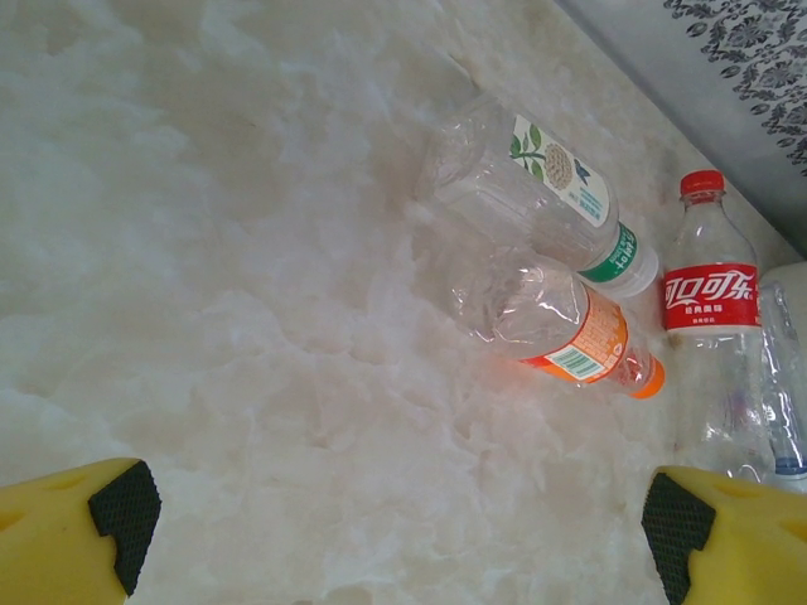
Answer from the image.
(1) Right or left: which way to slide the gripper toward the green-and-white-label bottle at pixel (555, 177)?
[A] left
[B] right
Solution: [B] right
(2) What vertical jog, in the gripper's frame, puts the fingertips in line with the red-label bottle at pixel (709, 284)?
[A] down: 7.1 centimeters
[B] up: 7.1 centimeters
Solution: [A] down: 7.1 centimeters
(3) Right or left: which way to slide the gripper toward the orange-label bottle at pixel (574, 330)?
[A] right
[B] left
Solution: [A] right
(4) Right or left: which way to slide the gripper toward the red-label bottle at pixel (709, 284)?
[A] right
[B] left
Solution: [A] right
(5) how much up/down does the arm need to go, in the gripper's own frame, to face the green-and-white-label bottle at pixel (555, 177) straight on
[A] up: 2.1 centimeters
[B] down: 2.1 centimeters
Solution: [A] up: 2.1 centimeters
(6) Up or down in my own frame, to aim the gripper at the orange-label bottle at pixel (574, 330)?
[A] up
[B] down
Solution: [B] down
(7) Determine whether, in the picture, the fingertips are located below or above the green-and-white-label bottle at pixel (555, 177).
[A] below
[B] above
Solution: [A] below
